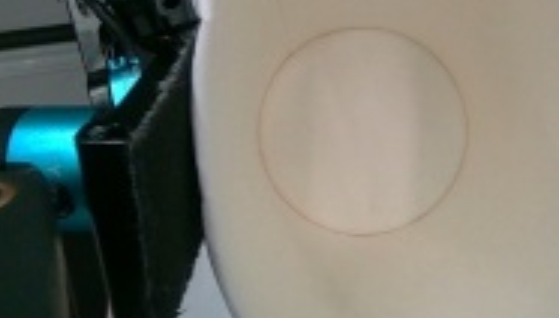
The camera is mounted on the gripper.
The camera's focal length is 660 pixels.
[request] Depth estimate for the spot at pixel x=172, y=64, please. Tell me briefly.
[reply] About 9.0 cm.
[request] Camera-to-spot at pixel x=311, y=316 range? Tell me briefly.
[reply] Looks like 10.4 cm.
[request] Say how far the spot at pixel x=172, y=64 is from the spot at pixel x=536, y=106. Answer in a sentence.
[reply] I'd say 6.7 cm.
